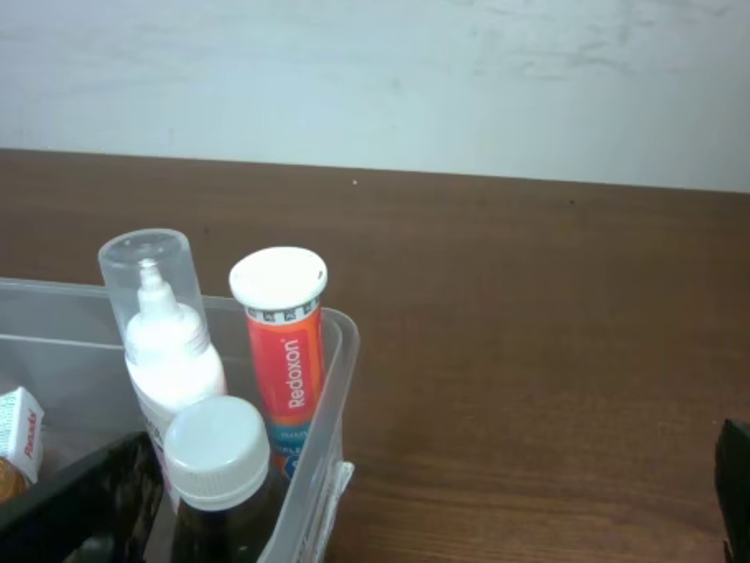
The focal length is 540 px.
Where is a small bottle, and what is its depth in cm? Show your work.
Pixel: (175, 364)
Opposite edges: (125, 353), (205, 330)
Apparent size = √((205 − 125)² + (353 − 330)²) = 83 px
Physical size ≈ 2.9 cm
Distance from the camera = focal length × physical size ÷ apparent size = 540 × 2.9 ÷ 83 = 18.9 cm
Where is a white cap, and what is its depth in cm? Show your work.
Pixel: (217, 450)
Opposite edges: (217, 397), (217, 509)
Apparent size = 509 − 397 = 112 px
Physical size ≈ 3.3 cm
Distance from the camera = focal length × physical size ÷ apparent size = 540 × 3.3 ÷ 112 = 15.9 cm
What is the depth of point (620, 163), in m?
0.610
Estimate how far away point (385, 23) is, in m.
0.552
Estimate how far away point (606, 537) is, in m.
0.256
